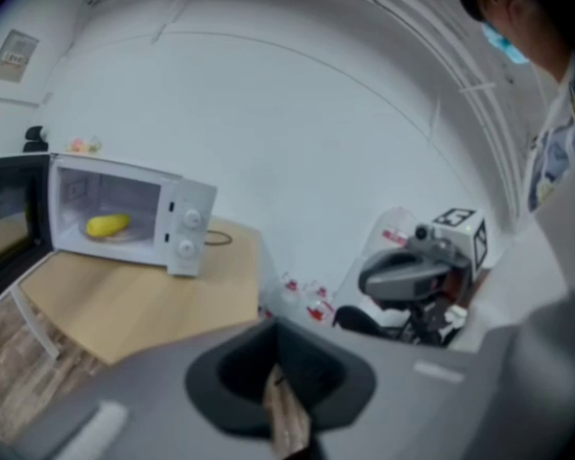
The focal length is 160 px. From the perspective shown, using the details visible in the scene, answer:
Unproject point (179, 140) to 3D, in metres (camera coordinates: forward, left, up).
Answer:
(0.853, 0.713, 0.621)

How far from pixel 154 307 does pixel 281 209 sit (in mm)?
947

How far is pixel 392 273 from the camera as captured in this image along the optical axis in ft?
0.481

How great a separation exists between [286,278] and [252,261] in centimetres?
62.8

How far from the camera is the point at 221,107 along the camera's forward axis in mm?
852

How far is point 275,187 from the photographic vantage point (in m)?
1.056

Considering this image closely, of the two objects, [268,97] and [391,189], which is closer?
[268,97]

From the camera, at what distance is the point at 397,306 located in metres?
0.187

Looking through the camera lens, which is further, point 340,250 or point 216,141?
point 340,250

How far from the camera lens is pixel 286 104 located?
0.922 m

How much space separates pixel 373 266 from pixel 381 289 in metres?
0.032

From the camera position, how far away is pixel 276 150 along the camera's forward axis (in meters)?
0.993

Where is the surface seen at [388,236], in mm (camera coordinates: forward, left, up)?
(1125, -781, -44)

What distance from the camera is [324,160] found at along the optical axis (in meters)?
1.065

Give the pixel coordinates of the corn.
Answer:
[107, 225]

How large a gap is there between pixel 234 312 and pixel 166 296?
160mm

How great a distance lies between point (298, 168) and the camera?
41.32 inches

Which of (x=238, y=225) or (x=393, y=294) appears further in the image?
(x=238, y=225)
